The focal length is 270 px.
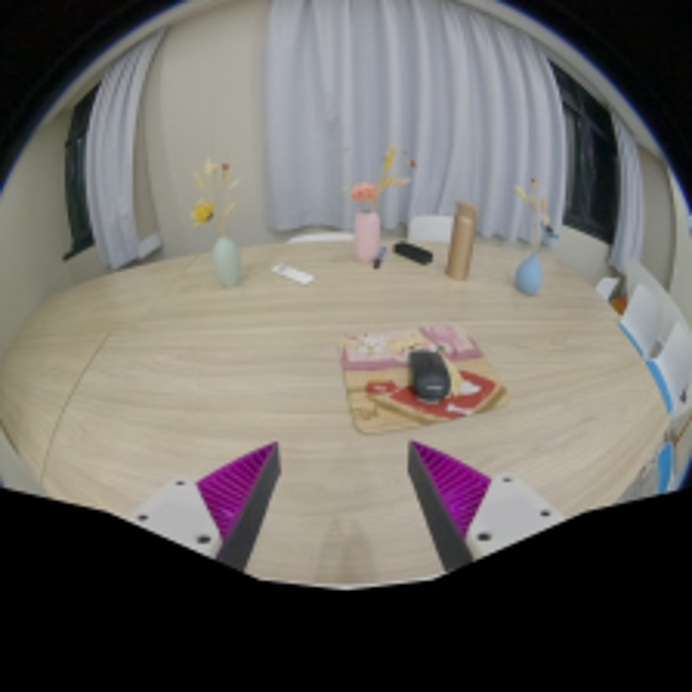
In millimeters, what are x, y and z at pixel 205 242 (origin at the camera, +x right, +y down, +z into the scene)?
(-758, -551, 1237)

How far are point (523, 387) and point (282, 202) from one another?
118.0 cm

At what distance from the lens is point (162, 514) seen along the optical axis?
65 mm

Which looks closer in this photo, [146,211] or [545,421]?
[545,421]

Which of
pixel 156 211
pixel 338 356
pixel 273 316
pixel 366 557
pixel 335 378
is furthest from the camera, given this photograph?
pixel 156 211

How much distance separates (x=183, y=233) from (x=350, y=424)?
4.611ft

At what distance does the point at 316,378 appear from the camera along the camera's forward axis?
42.0 centimetres

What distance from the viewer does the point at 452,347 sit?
470mm

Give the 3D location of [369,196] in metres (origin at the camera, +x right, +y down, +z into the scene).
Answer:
(0.056, -0.369, 0.598)

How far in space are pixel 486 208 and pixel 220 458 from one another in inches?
58.54

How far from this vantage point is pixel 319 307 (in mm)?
573

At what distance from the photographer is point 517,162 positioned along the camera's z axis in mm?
922

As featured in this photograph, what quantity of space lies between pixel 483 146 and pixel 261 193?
1153 millimetres

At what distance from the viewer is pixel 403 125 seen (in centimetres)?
89.2

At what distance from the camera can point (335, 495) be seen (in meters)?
0.279

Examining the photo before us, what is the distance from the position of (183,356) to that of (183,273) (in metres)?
0.454

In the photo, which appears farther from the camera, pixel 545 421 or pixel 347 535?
pixel 545 421

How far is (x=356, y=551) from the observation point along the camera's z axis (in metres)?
0.226

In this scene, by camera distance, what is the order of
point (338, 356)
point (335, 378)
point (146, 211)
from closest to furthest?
point (335, 378)
point (338, 356)
point (146, 211)

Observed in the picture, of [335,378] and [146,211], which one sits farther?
[146,211]

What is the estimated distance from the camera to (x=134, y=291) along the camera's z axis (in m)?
0.688

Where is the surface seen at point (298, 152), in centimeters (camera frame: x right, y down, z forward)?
(-21.5, -85.2, 96.2)

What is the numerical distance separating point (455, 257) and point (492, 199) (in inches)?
31.86
